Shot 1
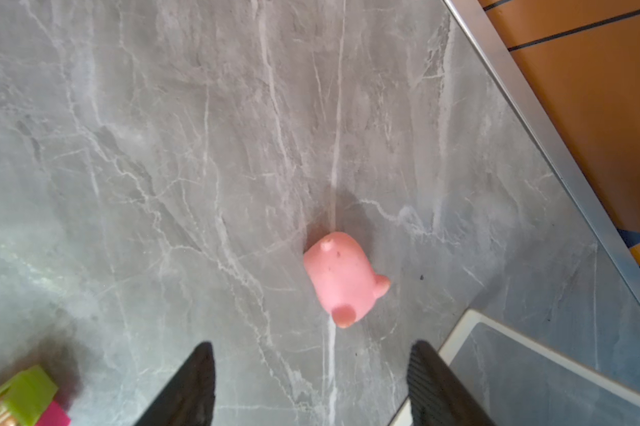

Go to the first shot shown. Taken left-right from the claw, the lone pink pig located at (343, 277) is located 1.5 cm to the right.
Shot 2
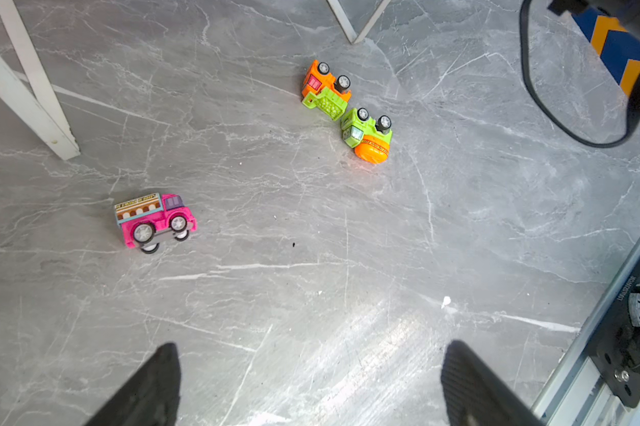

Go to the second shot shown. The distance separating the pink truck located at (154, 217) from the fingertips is 18.4 cm.
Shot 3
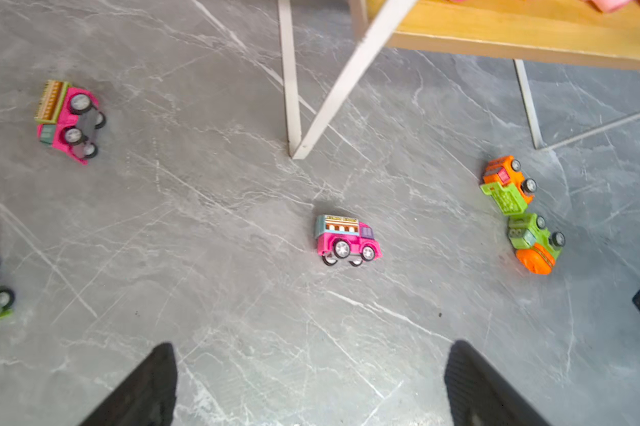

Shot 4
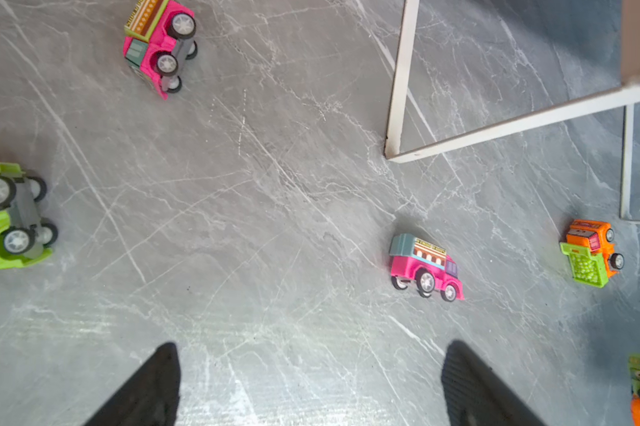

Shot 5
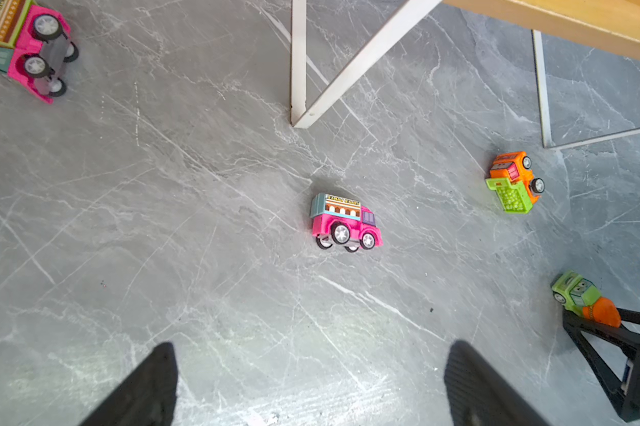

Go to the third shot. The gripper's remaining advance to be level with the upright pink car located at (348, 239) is 15.2 cm.
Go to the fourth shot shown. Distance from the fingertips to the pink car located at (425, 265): 15.7 cm.
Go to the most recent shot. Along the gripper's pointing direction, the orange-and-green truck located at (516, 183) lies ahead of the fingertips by 20.4 cm.
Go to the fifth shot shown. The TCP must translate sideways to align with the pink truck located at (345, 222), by 2.4 cm to the right.
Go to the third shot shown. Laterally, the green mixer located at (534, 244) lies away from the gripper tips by 20.8 cm to the right.
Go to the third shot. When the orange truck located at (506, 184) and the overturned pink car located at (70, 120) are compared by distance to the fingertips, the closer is the overturned pink car.
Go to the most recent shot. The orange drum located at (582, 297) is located 35.5 cm from the end effector's fingertips.
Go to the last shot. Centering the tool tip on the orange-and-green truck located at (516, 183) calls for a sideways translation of 18.4 cm to the right.
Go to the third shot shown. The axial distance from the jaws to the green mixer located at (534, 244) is 19.1 cm.
